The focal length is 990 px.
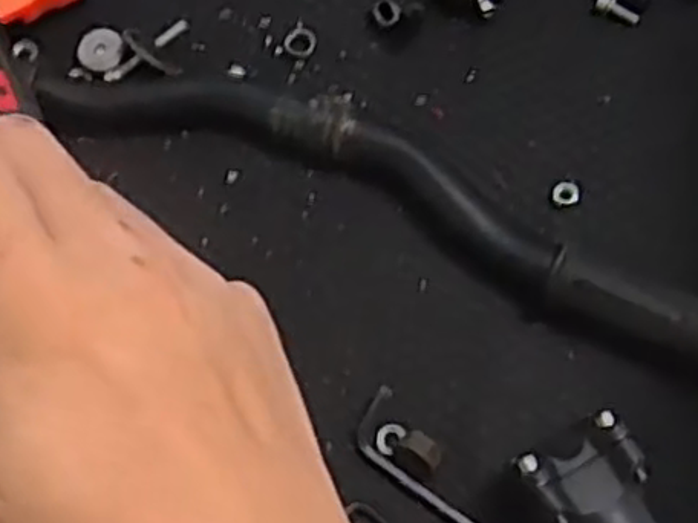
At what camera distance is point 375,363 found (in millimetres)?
400

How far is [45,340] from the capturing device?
0.199 meters

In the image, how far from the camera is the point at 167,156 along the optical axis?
1.457 feet

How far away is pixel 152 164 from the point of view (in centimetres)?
44.4

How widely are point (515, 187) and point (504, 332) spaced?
0.066 metres

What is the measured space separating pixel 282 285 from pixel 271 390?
7.25 inches

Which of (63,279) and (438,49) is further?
(438,49)

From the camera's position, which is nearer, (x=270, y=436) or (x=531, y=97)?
(x=270, y=436)

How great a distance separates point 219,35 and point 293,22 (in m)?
0.035

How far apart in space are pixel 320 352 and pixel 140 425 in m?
0.204

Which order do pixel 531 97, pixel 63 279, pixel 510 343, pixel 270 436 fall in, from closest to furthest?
pixel 63 279 → pixel 270 436 → pixel 510 343 → pixel 531 97

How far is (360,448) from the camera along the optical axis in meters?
0.385

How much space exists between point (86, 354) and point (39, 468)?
0.024m

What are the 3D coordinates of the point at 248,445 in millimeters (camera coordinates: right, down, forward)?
(-22, 40, 216)

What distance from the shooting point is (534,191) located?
1.380 ft

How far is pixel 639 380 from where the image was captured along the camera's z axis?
0.373 m

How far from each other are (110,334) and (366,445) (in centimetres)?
19.7

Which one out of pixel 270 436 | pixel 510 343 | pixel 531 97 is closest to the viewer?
pixel 270 436

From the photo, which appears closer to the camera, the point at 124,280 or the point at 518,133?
the point at 124,280

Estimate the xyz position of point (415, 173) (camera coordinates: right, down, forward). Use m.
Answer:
(0.027, -0.036, 0.404)

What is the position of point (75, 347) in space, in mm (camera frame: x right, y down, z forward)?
(-55, 17, 201)

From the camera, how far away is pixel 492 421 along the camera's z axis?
38.7 cm

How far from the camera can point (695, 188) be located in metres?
0.412
